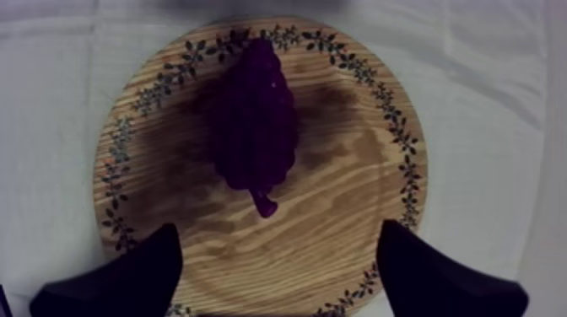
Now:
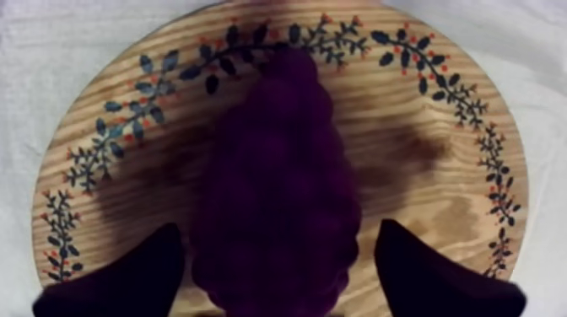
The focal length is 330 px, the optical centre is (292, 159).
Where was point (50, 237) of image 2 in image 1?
[110, 148]
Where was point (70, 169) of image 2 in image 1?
[136, 101]
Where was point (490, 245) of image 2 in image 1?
[400, 168]
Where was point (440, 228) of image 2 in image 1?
[358, 151]
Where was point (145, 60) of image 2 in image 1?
[188, 43]
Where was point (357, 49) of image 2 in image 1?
[294, 41]
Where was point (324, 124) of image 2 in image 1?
[276, 69]
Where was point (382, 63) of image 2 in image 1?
[308, 48]
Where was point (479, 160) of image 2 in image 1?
[376, 105]
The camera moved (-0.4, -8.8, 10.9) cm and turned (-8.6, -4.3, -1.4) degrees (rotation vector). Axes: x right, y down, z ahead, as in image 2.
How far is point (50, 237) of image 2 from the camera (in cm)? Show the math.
Match in image 1: (110, 148)
Lens distortion: too large to triangulate
Depth ≈ 13.0 cm
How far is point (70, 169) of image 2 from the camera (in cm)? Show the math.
Match in image 1: (136, 101)
Lens distortion: too large to triangulate
Depth ≈ 12.3 cm
